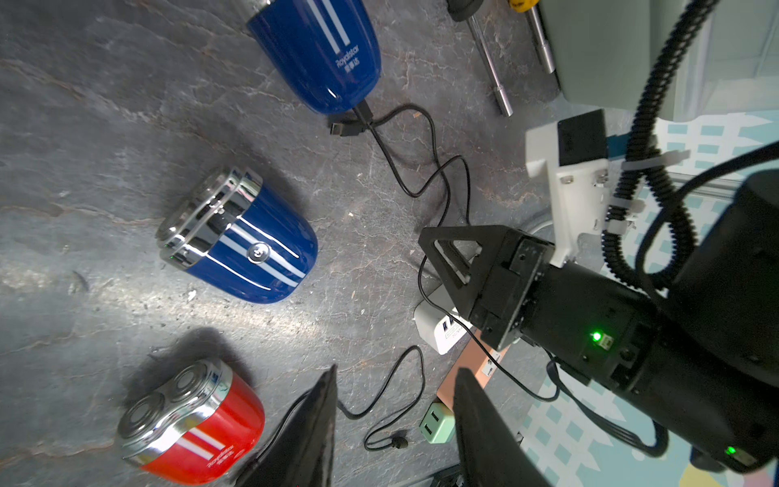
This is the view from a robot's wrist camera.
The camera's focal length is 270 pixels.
Q: how far is the blue shaver at (x=317, y=41) off the gripper centerline, left or right?
a: right by 3 centimeters
b: left by 3 centimeters
A: b
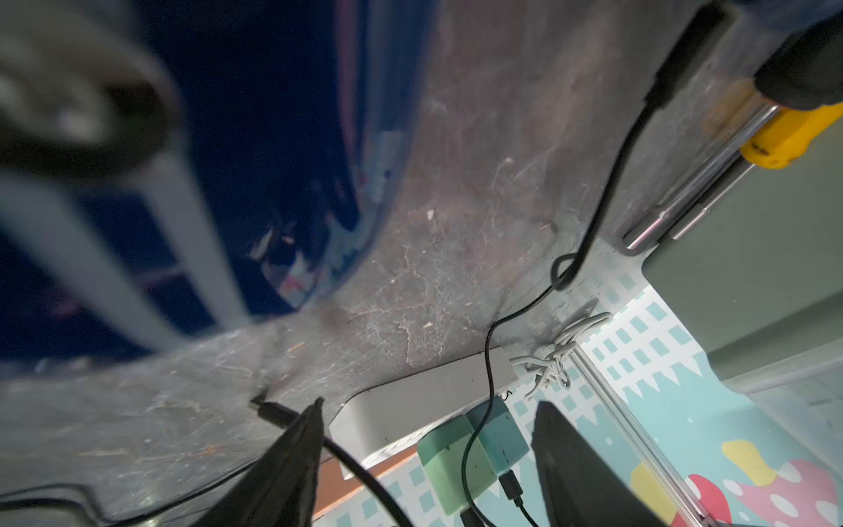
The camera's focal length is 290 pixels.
Q: how far is the white power strip at (x=390, y=414) off the gripper centerline, left or right?
a: right by 2 centimeters
b: left by 2 centimeters
A: b
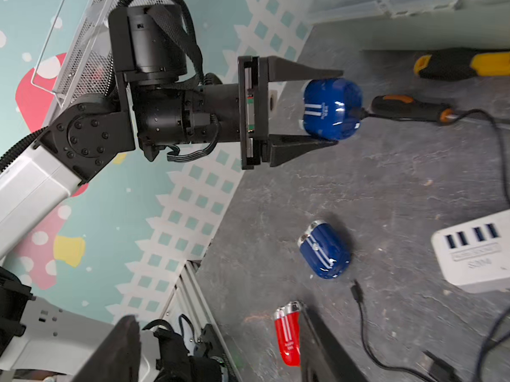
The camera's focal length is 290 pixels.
Q: how far is the white power strip at (x=485, y=249) off the gripper centerline, left or right?
a: left by 23 centimeters
b: right by 23 centimeters
A: b
